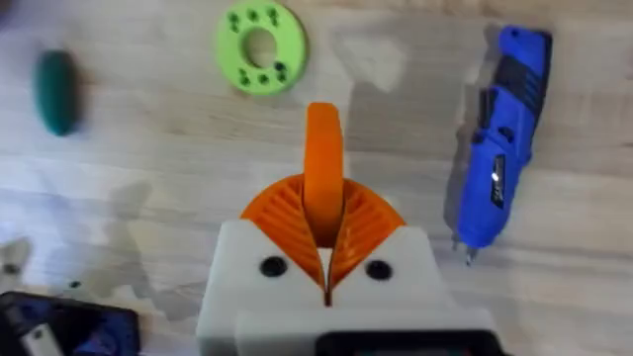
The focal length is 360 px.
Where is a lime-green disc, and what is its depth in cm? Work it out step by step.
Location: (282, 21)
Opposite edges: (216, 47), (306, 47)
Apparent size = 306 − 216 = 90 px
Physical size ≈ 8.9 cm
Depth = focal length × physical size / apparent size = 360 × 8.9 / 90 = 35.6 cm
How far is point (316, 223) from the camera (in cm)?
17.8
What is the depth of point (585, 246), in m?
0.381
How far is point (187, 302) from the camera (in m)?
0.467
